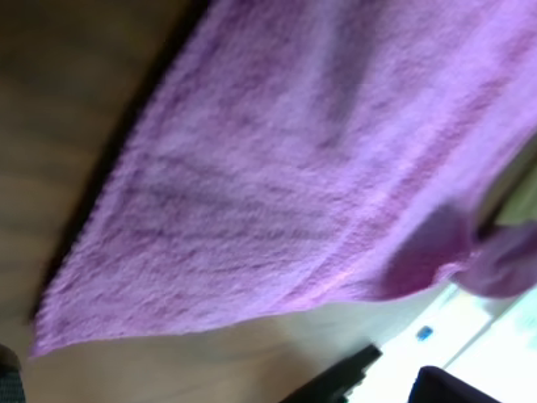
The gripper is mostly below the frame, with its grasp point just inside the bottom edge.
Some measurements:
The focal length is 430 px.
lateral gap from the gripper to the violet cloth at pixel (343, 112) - Right 0.036 m.
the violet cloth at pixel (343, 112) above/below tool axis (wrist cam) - Up 0.052 m.
